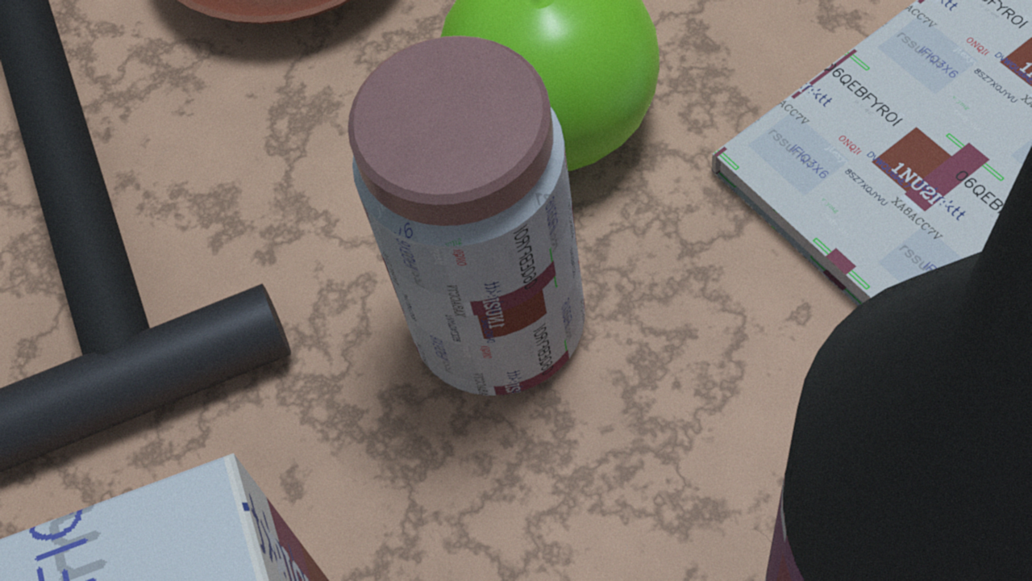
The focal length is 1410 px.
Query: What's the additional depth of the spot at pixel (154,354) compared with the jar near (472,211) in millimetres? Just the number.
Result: 97
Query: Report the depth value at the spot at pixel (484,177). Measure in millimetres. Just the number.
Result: 374
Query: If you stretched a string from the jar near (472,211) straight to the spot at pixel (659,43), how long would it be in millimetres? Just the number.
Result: 197
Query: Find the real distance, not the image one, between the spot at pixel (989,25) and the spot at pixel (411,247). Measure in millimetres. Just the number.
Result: 255
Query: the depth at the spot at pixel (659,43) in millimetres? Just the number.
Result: 547
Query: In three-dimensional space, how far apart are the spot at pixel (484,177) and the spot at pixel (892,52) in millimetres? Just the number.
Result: 214
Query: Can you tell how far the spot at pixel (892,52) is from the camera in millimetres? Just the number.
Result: 518
